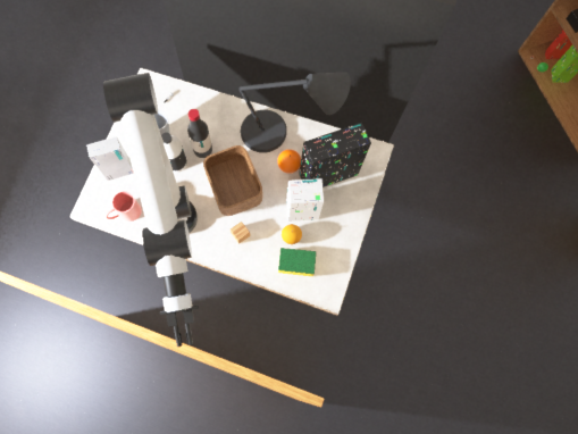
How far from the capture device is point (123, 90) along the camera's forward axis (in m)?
1.086

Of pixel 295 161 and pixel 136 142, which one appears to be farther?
pixel 295 161

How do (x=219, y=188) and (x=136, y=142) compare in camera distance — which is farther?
(x=219, y=188)

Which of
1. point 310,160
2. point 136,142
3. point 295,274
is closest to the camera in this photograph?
point 136,142

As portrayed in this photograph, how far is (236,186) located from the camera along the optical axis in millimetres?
1652

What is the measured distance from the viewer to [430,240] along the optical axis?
239.9cm

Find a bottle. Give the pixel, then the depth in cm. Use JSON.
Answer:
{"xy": [199, 134], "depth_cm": 153.8}

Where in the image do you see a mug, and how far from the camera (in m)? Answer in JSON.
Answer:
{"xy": [123, 205], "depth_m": 1.620}

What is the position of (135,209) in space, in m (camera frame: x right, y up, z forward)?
(-0.448, 0.023, 1.560)

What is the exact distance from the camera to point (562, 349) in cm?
228.3

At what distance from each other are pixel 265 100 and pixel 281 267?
0.907 m

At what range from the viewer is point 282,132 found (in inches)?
66.75

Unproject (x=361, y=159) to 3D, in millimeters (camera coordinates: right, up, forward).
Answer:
(200, 160, 1559)

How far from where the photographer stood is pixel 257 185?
163.8cm

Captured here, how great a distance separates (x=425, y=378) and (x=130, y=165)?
56.36 inches

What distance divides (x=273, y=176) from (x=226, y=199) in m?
0.158

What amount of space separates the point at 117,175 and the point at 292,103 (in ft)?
2.695

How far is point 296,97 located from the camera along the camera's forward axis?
2109 millimetres

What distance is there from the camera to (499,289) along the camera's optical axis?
2347 mm

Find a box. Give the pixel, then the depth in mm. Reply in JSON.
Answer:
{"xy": [335, 155], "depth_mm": 1451}
